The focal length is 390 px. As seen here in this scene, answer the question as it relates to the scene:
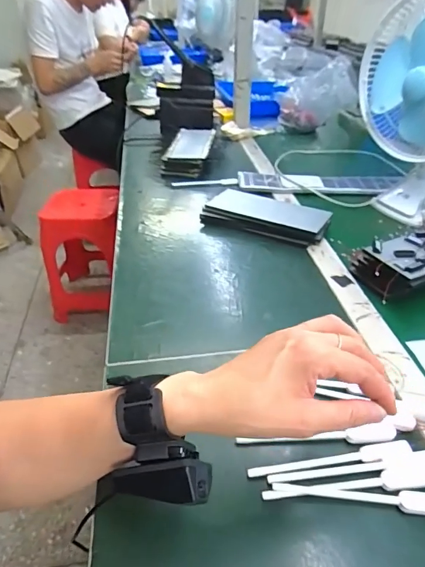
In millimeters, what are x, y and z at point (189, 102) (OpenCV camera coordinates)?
(-56, -438, 1052)

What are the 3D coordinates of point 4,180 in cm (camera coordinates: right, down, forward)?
(-113.1, -54.2, 227.6)

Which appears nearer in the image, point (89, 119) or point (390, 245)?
point (390, 245)

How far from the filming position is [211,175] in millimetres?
834

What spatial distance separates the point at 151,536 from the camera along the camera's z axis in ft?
0.933

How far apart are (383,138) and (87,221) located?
100.7 centimetres

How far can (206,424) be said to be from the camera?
25.0 cm

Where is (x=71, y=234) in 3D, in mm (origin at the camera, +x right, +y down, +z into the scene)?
(-498, -164, 1446)

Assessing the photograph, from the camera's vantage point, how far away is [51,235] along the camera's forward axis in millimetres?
1461

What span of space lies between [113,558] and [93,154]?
68.20 inches

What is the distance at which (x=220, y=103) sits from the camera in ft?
4.328

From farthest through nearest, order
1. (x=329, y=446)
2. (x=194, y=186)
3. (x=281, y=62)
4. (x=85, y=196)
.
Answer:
(x=281, y=62)
(x=85, y=196)
(x=194, y=186)
(x=329, y=446)

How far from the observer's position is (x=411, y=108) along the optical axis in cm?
64.0

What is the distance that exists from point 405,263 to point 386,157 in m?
0.544

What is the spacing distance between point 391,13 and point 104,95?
1496 mm

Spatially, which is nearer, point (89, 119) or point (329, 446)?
point (329, 446)

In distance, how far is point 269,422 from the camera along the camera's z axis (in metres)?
0.240

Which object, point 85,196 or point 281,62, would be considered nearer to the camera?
point 85,196

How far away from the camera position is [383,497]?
29.5 centimetres

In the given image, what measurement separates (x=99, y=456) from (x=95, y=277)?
5.235 feet

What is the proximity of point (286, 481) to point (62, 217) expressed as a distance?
1.293m

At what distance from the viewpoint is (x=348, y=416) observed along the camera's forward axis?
25.1cm

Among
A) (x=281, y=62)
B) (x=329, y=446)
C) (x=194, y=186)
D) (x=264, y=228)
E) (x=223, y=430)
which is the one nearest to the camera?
(x=223, y=430)
